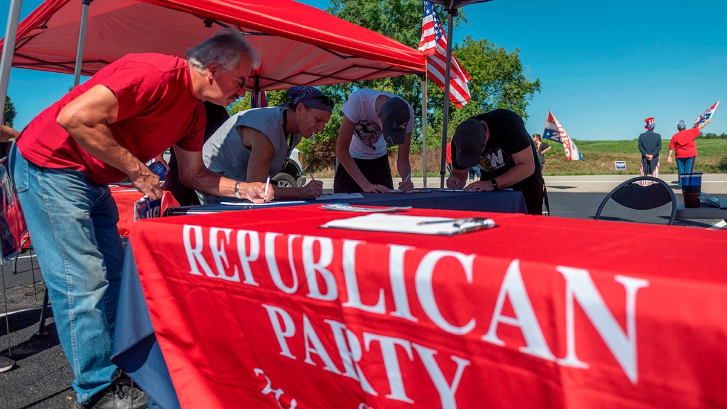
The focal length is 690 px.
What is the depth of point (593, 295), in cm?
117.7
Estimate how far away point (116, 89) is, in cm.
186.7
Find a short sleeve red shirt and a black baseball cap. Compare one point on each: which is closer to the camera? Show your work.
Short sleeve red shirt: pixel (137, 117), depth ≈ 203.2 cm
Black baseball cap: pixel (469, 142), depth ≈ 319.7 cm
Compare the depths: 203.2 < 319.7
Closer to the camera: short sleeve red shirt
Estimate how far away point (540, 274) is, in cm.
122.4
